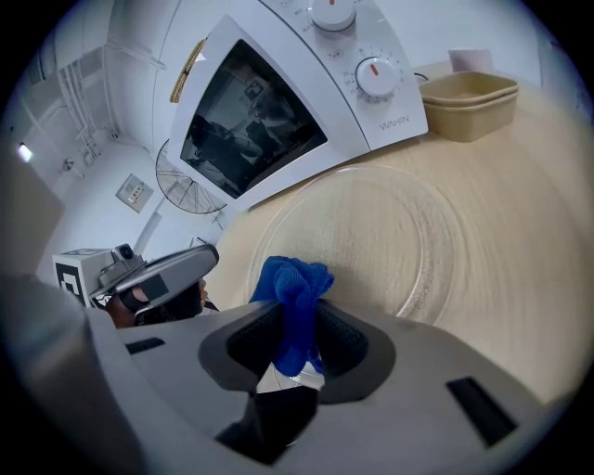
further back: the blue cloth at pixel (291, 284) or the spot at (200, 325):
The blue cloth at pixel (291, 284).
larger camera distance the spot at (249, 250) or the spot at (234, 244):
The spot at (234, 244).
depth reading for the spot at (321, 114):
0.133 meters.
